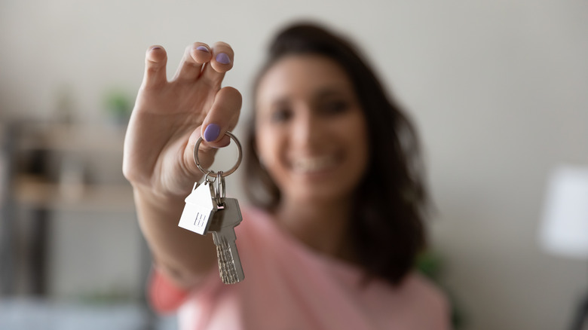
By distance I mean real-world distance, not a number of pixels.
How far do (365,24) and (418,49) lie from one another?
10.1 inches

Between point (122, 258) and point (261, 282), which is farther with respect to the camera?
point (122, 258)

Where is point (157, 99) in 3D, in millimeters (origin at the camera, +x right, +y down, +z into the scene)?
(-89, -43, 313)

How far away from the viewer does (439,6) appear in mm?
2033

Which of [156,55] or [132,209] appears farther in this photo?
[132,209]

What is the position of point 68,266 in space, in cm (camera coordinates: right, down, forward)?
(-111, 50, 237)

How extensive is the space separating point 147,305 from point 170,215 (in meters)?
1.85

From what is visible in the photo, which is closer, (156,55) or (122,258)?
(156,55)

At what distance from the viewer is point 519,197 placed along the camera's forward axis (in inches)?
80.2

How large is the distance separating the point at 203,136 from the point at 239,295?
556 millimetres

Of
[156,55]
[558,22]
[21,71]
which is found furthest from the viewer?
[21,71]

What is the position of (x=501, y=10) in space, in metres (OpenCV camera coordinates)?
(0.86, -0.64, 1.98)

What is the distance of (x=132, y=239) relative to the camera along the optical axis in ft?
7.79

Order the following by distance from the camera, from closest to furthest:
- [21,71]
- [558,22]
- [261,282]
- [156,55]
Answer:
[156,55], [261,282], [558,22], [21,71]

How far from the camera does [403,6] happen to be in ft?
6.81

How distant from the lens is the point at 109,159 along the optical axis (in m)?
2.32

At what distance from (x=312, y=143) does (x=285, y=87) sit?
0.12 meters

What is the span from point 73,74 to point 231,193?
0.98 meters

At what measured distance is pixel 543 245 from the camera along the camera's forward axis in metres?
2.03

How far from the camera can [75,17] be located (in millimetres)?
2223

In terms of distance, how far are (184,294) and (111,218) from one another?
174cm

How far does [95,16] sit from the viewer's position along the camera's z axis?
7.31 feet

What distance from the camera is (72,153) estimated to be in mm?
2311
